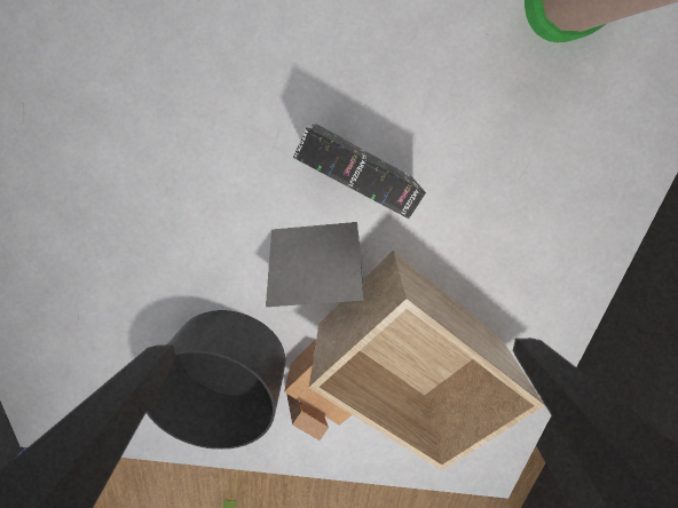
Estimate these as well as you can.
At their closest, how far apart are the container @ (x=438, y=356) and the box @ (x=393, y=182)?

3 inches

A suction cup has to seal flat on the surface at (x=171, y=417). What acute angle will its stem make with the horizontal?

2 deg

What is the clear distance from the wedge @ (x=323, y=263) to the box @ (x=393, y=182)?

2 inches

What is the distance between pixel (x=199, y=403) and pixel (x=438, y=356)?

15 inches

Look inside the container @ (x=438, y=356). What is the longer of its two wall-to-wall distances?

8 inches

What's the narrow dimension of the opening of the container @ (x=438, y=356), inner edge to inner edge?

6 inches

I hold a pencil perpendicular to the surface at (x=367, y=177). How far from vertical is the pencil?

0 deg

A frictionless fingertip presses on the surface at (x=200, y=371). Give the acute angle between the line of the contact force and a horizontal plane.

90 deg

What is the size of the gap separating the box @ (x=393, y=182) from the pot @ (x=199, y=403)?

10 inches

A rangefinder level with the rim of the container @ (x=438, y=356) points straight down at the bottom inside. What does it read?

4 inches

